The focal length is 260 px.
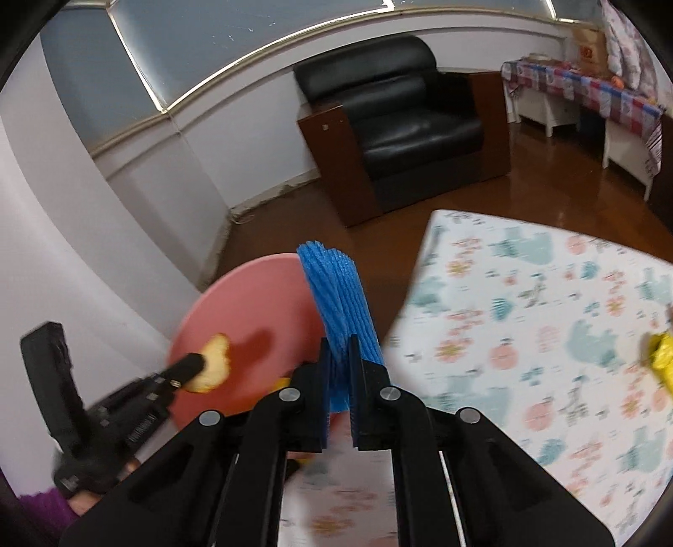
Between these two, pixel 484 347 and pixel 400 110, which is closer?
pixel 484 347

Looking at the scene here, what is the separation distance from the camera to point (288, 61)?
1106 millimetres

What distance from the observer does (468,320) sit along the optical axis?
19.5cm

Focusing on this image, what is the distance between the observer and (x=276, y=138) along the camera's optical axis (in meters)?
1.499

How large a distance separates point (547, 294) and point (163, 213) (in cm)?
149.5

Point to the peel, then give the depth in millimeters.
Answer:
[212,368], 197 millimeters

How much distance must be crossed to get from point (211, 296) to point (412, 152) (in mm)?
914

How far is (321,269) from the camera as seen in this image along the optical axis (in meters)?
0.128

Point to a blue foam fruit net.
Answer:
(338, 294)

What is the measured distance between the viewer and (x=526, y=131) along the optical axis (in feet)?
4.212

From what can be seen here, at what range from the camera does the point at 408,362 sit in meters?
0.191

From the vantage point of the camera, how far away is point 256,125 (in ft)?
4.610

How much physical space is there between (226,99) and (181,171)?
0.540 m

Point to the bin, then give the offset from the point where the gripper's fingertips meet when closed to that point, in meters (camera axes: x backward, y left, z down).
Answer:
(252, 303), offset (-0.195, 0.112, -0.003)

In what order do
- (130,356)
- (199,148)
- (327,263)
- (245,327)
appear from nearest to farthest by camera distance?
(327,263)
(245,327)
(130,356)
(199,148)

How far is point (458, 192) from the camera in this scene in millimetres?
1083

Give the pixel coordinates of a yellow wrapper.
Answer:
(662,357)

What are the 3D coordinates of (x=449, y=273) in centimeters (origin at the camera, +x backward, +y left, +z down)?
(-22.9, -10.5, -0.4)

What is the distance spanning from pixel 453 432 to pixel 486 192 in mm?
1244

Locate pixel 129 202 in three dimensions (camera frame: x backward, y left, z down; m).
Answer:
(-0.878, 0.967, -0.348)

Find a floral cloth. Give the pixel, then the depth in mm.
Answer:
(525,336), 164 mm

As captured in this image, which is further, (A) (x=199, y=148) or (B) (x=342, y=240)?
(A) (x=199, y=148)
